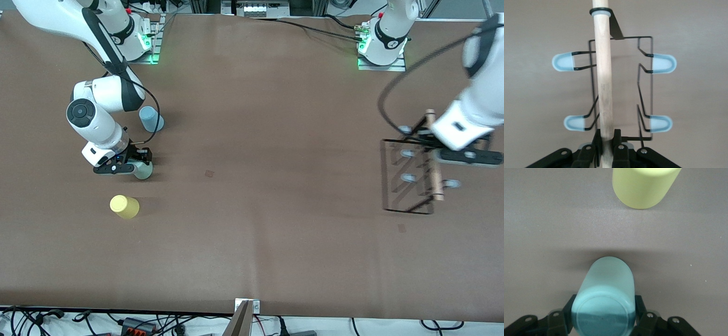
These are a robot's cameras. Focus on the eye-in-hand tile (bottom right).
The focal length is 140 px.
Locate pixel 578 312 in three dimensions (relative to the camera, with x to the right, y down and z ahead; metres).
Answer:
(-0.033, 0.052, 0.116)

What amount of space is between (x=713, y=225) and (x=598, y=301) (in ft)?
0.592

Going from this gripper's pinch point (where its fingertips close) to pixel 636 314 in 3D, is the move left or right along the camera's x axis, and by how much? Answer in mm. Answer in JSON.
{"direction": "right", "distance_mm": 30}

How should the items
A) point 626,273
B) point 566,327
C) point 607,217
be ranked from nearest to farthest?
point 566,327
point 626,273
point 607,217

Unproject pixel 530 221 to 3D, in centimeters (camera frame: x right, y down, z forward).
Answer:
(-12.1, -4.4, 18.8)

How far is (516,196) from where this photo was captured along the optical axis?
18.5 cm

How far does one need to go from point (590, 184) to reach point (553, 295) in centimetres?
16.6

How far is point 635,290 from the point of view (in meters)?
0.196

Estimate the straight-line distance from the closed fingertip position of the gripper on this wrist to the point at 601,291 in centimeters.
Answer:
5.6

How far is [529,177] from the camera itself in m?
0.181

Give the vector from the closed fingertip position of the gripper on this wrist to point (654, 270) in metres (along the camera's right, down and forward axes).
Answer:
(0.064, -0.035, 0.028)

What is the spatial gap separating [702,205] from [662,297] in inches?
5.49

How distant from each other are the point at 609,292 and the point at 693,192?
170 millimetres

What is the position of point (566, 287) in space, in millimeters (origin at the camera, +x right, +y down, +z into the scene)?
(-74, 51, 197)

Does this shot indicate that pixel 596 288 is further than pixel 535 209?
No

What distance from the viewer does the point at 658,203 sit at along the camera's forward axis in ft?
0.596

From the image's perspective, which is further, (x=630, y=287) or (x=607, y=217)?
(x=607, y=217)

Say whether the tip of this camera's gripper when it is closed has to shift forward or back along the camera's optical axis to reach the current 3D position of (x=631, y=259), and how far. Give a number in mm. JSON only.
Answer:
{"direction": "forward", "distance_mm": 27}

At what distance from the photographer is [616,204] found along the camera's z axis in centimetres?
18.3

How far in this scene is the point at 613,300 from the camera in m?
0.114

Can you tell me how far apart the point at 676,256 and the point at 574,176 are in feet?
0.577

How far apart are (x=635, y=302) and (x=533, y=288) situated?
6.09 inches

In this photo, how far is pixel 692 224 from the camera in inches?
7.22

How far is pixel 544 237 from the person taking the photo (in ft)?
0.623

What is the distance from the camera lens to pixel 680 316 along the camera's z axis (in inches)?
7.81

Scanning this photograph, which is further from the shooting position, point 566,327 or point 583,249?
point 583,249

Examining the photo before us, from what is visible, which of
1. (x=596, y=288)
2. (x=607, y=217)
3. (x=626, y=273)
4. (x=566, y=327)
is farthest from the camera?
(x=607, y=217)
